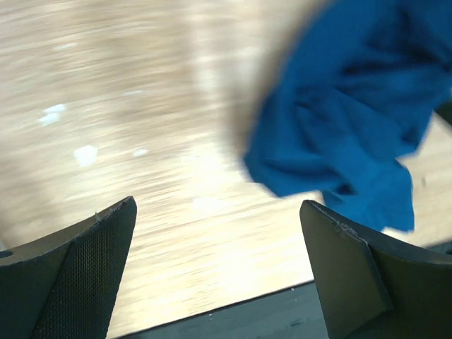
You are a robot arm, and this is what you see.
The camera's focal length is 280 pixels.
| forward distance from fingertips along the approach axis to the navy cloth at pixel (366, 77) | 0.145 m |
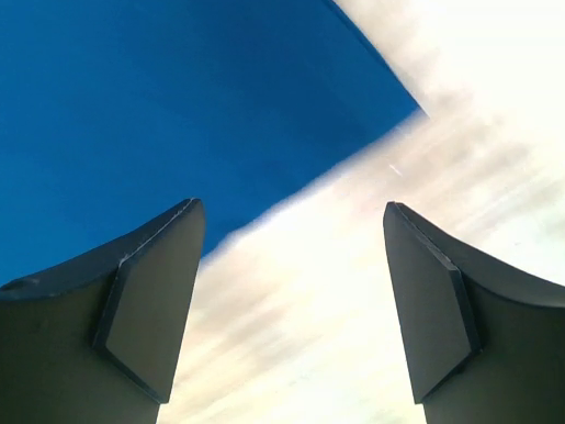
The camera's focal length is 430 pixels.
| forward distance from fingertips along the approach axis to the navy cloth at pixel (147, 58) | 0.088 m |
